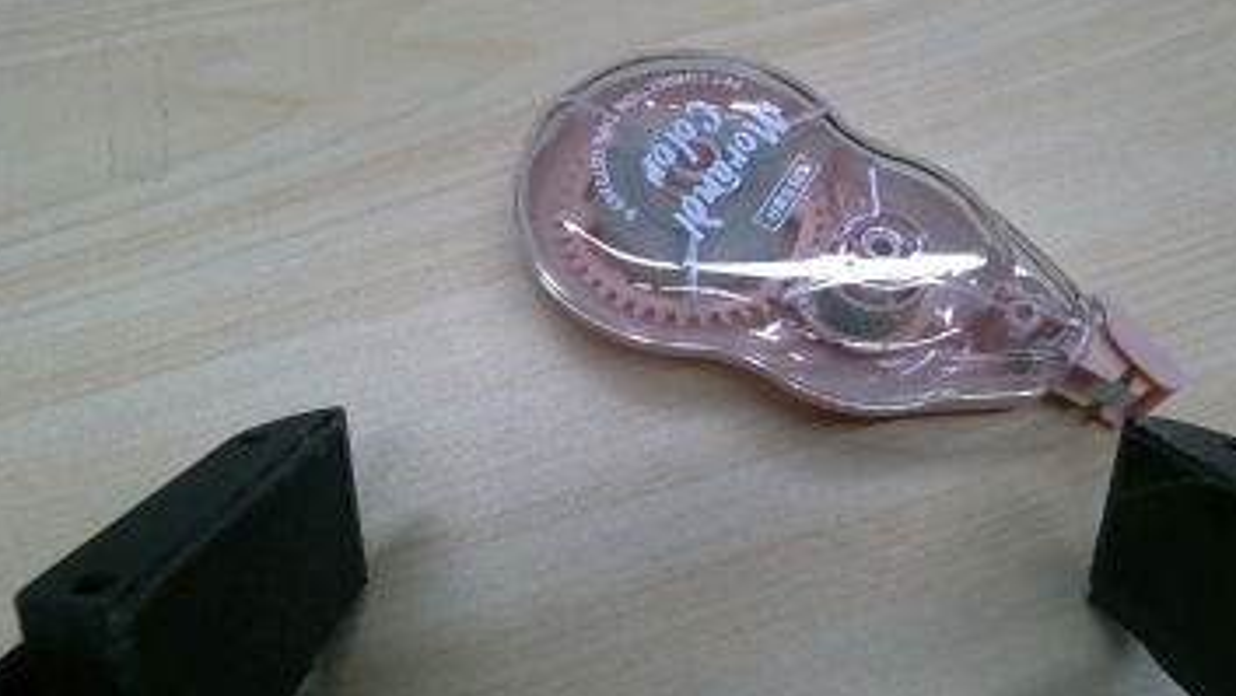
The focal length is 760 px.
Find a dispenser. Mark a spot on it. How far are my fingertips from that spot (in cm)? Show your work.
Where the fingertips would meet: pixel (723, 453), depth ≈ 11.4 cm
Dispenser: pixel (800, 246), depth ≈ 10.4 cm
Forward = object depth - fingertip depth = 10.4 - 11.4 = -1.0 cm
Right of the fingertips ≈ 1.0 cm
Down from the fingertips ≈ -2.9 cm
Straight-line distance = sqrt(forward^2 + right^2 + down^2) = sqrt((-1.0)^2 + 1.0^2 + (-2.9)^2) = 3.2 cm
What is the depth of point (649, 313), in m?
0.107
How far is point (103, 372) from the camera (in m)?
0.113
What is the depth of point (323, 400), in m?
0.111
